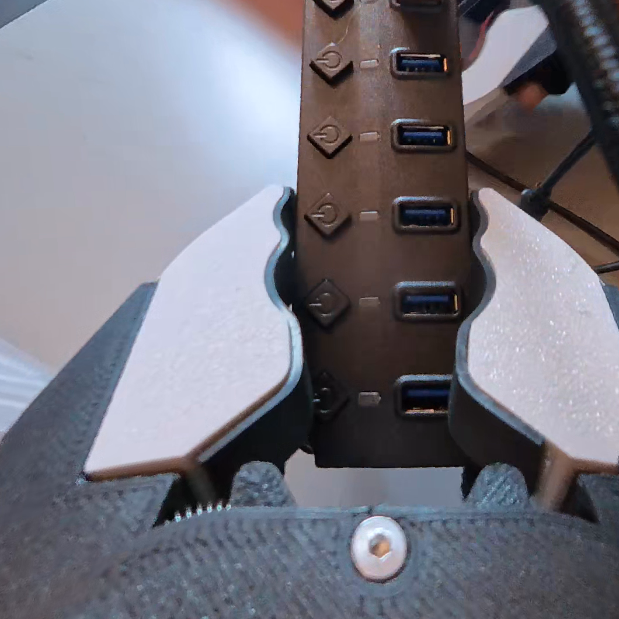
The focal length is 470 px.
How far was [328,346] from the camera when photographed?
0.380 feet

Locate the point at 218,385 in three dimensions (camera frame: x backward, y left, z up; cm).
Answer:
(-7.8, 1.3, -1.0)

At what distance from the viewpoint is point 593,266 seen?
0.249m

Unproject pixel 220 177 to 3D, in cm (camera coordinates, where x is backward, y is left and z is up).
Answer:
(-27.5, 5.0, 7.9)

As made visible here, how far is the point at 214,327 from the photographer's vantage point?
87 mm

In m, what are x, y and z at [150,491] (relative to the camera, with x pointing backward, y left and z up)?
(-0.067, 0.019, -0.021)

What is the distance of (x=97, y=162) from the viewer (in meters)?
0.279

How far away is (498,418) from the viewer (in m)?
0.068

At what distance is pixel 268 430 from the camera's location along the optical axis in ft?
0.247

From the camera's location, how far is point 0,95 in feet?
0.980

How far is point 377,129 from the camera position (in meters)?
0.120

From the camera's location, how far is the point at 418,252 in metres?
0.115
